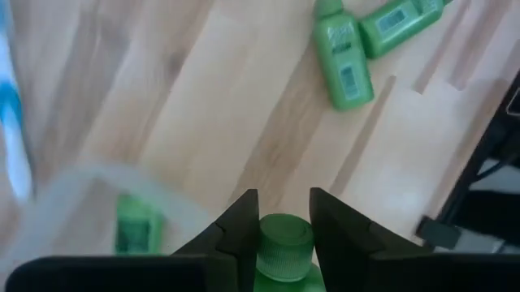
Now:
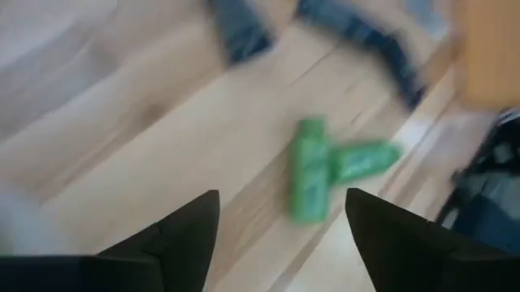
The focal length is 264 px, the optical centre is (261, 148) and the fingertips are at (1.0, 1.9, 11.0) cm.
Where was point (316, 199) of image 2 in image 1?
[355, 80]
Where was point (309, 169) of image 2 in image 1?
[336, 52]
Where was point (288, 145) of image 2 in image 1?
[311, 37]
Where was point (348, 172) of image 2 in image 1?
[387, 37]
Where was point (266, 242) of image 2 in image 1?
[321, 135]
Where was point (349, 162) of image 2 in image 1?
[385, 25]
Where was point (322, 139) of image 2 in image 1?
[344, 13]
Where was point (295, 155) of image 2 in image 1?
[319, 43]
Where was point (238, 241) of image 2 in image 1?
[295, 140]
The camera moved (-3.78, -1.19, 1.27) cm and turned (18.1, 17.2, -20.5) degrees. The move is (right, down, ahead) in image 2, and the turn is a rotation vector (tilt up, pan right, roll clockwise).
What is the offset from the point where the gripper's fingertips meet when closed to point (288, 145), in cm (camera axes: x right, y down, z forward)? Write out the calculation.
Match in image 1: (311, 37)
Lens distortion: small
With the camera's turn undone = (311, 37) rotated by (-18.1, -17.2, 20.5) degrees = (250, 135)
Shift in x = 250 - 288 = -38 px
Pixels from centre = 250 - 261 = -11 px
Depth = (focal length * move right - pixels from centre * move ahead) / shift = (264 * (-3.78) - (-11) * 1.27) / (-38) = (-997.92 - (-13.97)) / (-38) = -983.95 / (-38) = 25.9 cm
Right of the camera = (x - centre x) * depth / focal length = (288 - 261) * 25.9 / 264 = 2.6 cm
Down from the camera = (y - centre y) * depth / focal length = (145 - 148) * 25.9 / 264 = -0.3 cm
From the fingertips = (right, down, depth) - fingertips = (2.6, -0.3, 25.9) - (1.0, 1.9, 11.0) = (1.6, -2.2, 14.9) cm
Between the fingers? no
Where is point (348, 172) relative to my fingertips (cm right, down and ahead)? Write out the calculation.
Match in image 1: (387, 37)
Lens distortion: small
With the camera's turn undone = (387, 37) rotated by (-18.1, -17.2, 20.5) degrees = (309, 161)
Shift in x = 309 - 348 = -39 px
Pixels from centre = 309 - 261 = 48 px
Depth = (focal length * move right - pixels from centre * move ahead) / shift = (264 * (-3.78) - 48 * 1.27) / (-39) = (-997.92 - 60.96) / (-39) = -1058.88 / (-39) = 27.2 cm
Right of the camera = (x - centre x) * depth / focal length = (348 - 261) * 27.2 / 264 = 9.0 cm
Down from the camera = (y - centre y) * depth / focal length = (172 - 148) * 27.2 / 264 = 2.5 cm
From the fingertips = (right, down, depth) - fingertips = (9.0, 2.5, 27.2) - (1.0, 1.9, 11.0) = (8.0, 0.6, 16.2) cm
Between the fingers? no
